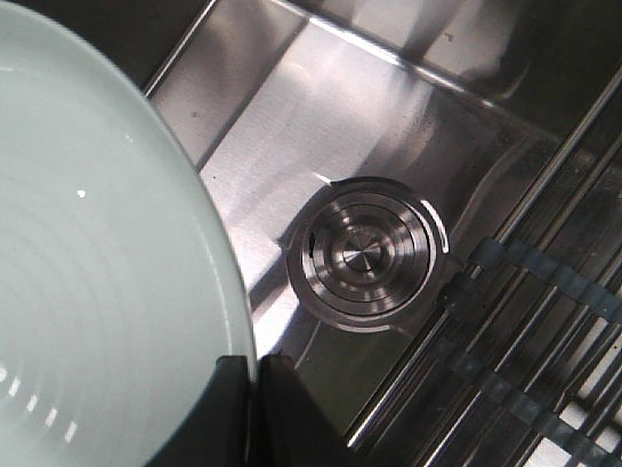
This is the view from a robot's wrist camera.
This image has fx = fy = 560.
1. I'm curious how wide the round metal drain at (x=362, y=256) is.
0.131m.
